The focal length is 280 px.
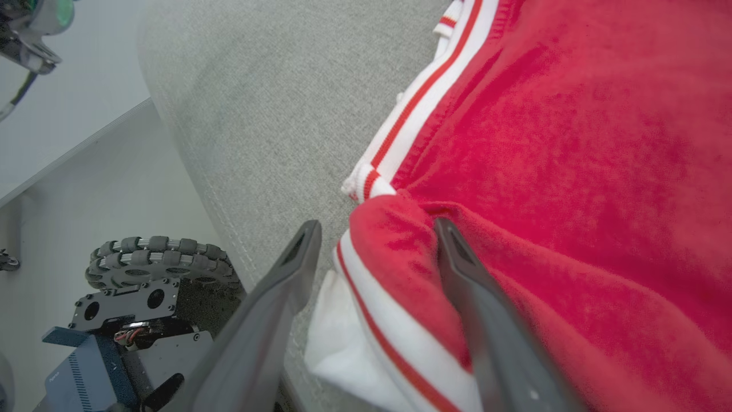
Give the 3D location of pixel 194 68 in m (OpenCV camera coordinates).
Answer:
(-0.135, -0.109, 0.219)

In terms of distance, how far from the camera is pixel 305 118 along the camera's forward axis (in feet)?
0.51

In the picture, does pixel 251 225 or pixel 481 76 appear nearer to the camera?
pixel 481 76

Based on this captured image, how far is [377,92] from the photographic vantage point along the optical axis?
146 millimetres

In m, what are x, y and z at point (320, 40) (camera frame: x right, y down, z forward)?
(-0.029, -0.106, 0.180)

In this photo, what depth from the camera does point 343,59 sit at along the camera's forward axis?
165 millimetres

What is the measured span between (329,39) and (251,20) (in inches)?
3.56

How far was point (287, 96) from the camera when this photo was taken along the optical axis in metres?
0.17

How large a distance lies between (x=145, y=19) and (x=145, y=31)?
0.03 m

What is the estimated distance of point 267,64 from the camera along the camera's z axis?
0.19 m

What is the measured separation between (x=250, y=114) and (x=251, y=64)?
0.155 feet

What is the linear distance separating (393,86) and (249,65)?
114 mm

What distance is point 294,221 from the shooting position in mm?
132

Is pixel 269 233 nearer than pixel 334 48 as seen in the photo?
Yes

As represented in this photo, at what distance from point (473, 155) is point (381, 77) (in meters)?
0.07

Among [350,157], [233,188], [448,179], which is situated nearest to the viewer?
[448,179]

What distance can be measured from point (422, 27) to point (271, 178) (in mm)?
120

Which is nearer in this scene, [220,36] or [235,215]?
[235,215]

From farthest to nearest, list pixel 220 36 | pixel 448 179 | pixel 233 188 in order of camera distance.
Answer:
pixel 220 36, pixel 233 188, pixel 448 179

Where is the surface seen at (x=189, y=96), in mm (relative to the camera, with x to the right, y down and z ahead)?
(-131, -82, 207)

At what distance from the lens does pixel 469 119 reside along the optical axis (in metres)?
0.12

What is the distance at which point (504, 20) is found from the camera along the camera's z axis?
4.83 inches

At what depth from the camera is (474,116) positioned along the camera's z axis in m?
0.12
